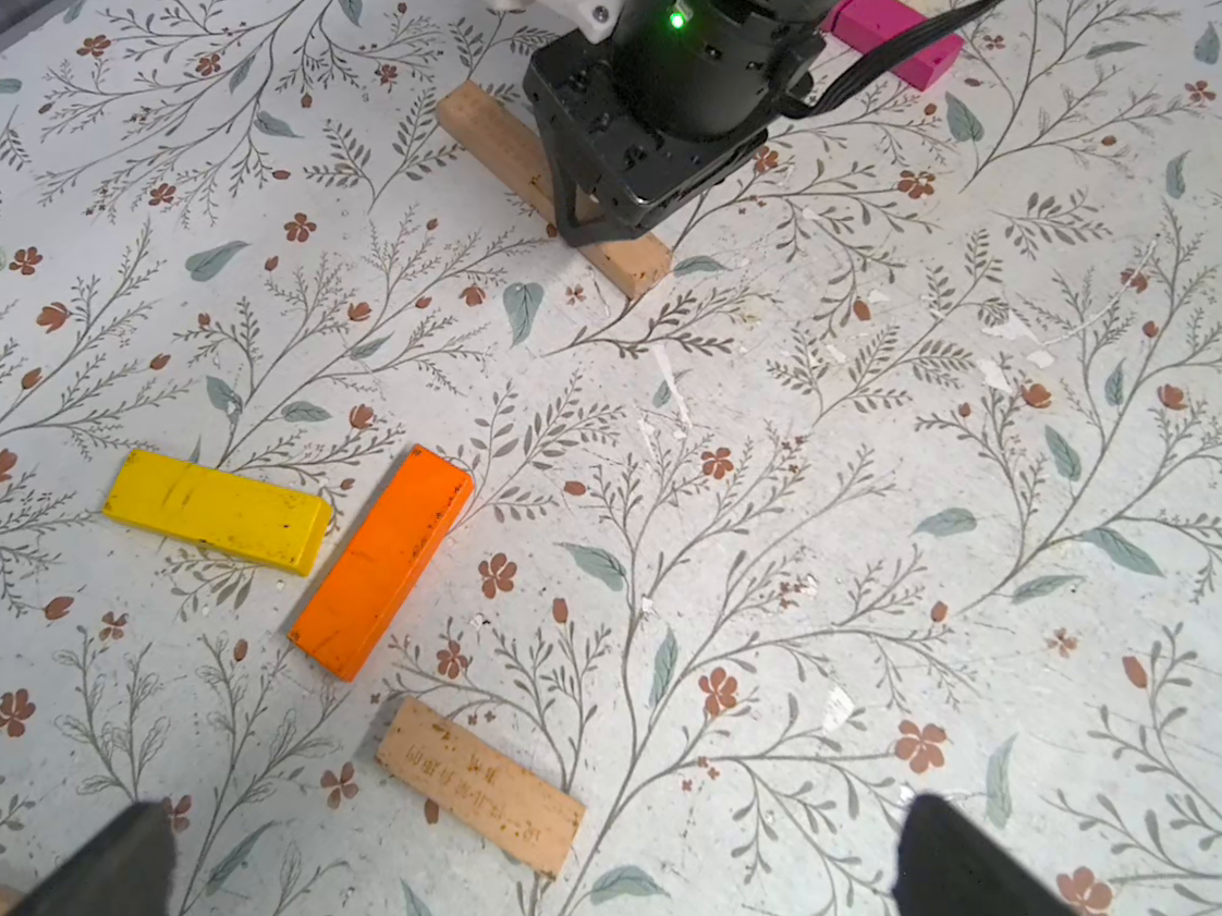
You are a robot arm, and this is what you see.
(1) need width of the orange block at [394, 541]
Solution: 3.1 cm
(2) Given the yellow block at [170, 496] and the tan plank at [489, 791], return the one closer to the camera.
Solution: the tan plank
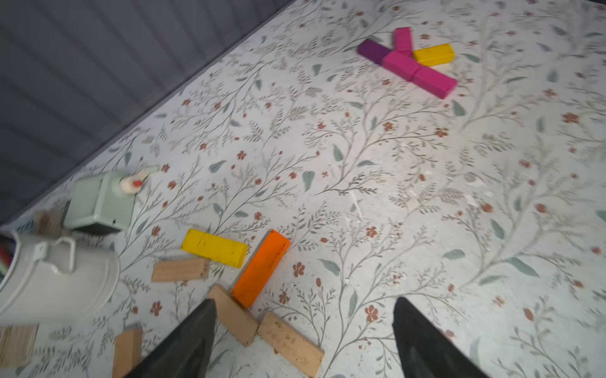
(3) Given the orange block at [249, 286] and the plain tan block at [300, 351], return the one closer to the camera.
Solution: the plain tan block
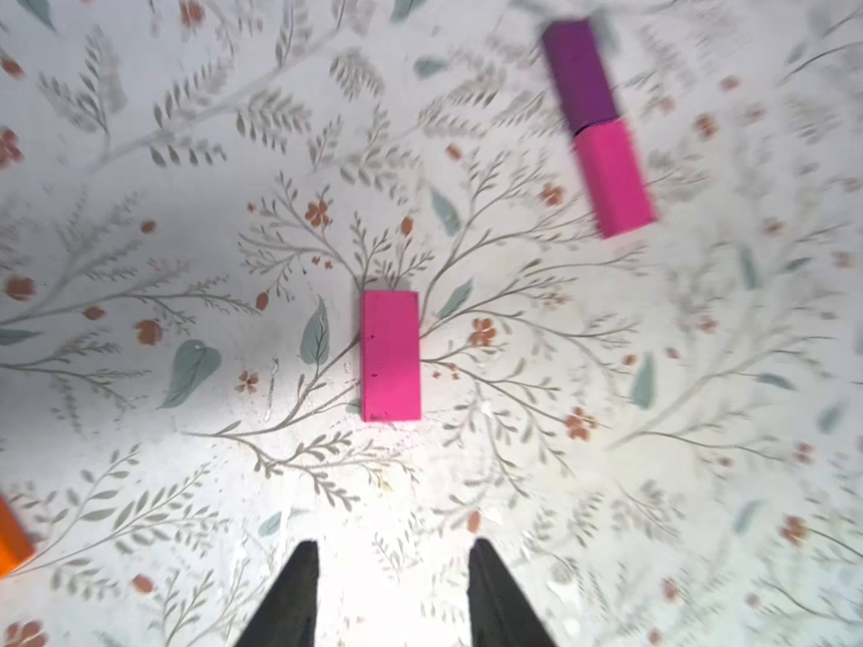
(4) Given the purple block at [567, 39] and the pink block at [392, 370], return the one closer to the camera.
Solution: the pink block
